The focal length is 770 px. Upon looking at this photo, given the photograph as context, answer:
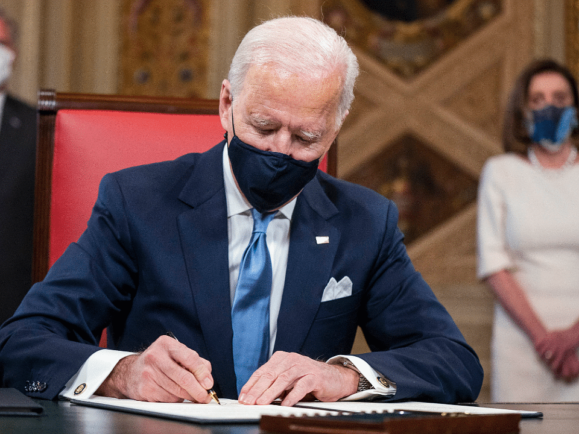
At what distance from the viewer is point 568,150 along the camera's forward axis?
3.13 meters

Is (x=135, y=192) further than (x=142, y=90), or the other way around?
(x=142, y=90)

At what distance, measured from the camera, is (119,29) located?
3.94 m

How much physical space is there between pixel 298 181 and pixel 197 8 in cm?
278

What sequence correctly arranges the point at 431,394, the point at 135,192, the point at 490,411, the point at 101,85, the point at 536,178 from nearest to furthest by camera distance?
the point at 490,411 → the point at 431,394 → the point at 135,192 → the point at 536,178 → the point at 101,85

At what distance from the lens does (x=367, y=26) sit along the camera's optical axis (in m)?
4.18

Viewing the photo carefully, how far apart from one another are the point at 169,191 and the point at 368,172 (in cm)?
278

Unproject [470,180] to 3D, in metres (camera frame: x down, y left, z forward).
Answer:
(-0.20, -0.98, 4.23)

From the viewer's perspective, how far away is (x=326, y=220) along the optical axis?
151 cm

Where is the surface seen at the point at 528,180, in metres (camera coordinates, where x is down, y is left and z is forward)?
(-0.14, -0.93, 3.04)

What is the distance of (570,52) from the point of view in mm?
4155

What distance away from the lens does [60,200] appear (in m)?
1.54

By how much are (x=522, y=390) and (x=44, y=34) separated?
276cm

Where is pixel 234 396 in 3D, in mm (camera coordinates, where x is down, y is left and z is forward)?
(314, 96, 1340)

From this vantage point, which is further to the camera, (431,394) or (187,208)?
(187,208)

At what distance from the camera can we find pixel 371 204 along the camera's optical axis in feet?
5.18

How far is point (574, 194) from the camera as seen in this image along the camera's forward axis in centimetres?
303

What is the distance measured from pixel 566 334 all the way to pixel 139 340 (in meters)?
1.95

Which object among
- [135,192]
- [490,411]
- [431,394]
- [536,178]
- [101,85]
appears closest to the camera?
[490,411]

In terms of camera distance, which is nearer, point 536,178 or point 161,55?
point 536,178

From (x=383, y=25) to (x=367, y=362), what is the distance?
3270 mm

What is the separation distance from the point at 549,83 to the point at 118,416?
268 cm

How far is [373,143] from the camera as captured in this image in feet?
13.7
